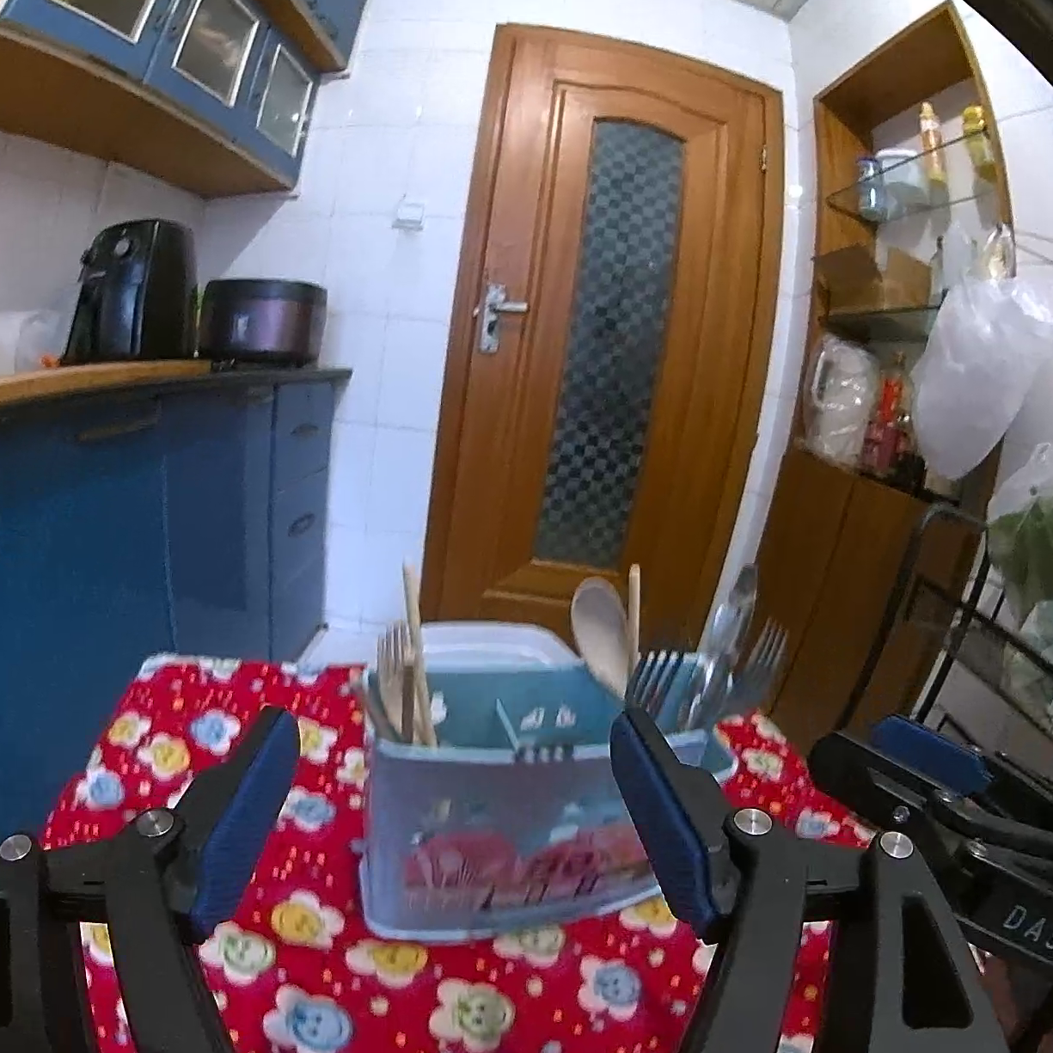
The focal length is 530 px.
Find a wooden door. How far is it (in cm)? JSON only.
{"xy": [609, 330], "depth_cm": 124.6}
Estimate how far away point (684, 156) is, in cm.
102.0
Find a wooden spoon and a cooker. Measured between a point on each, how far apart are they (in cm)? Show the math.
Wooden spoon: pixel (602, 635), depth ≈ 25.0 cm
Cooker: pixel (265, 321), depth ≈ 103.6 cm
Offset across the image ≈ 77.7 cm
Depth offset = 103.6 - 25.0 = 78.6 cm
Distance = sqrt(offset across the image^2 + depth offset^2) = sqrt(77.7^2 + 78.6^2) = 110.5 cm
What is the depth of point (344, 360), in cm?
135.3
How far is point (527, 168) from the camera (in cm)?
108.5
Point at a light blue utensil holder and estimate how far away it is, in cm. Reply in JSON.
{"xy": [514, 837], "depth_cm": 21.0}
